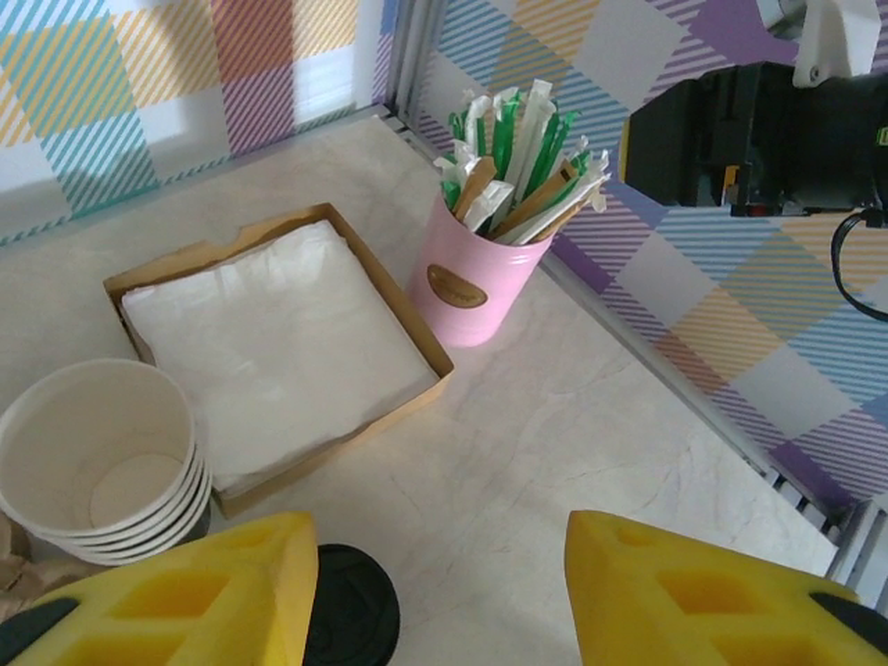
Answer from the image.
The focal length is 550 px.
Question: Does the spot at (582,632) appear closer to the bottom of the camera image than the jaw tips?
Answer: Yes.

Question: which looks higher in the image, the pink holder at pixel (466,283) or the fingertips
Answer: In the image, the pink holder at pixel (466,283) appears higher than the fingertips.

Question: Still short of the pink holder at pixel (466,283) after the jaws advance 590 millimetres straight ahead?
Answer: no

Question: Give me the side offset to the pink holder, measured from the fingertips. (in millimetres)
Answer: Close to 26 millimetres right.

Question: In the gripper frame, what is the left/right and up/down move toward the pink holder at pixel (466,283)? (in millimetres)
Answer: Go 26 millimetres right and 91 millimetres down.

